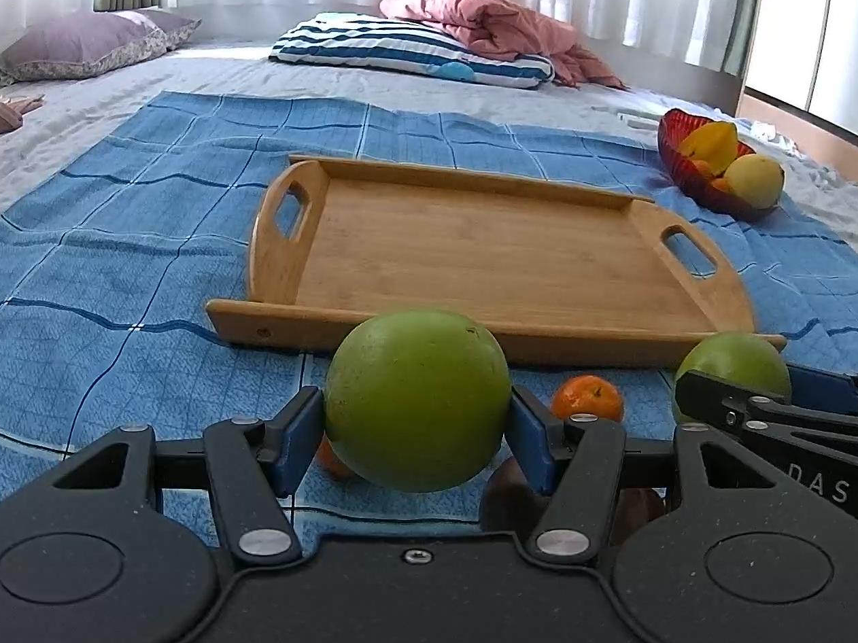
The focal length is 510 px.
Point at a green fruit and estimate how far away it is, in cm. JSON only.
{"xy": [418, 398], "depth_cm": 12.5}
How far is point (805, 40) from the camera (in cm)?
115.3
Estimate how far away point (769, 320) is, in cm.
34.4
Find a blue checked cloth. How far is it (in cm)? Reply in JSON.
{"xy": [46, 287], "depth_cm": 27.4}
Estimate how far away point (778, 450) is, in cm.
11.3
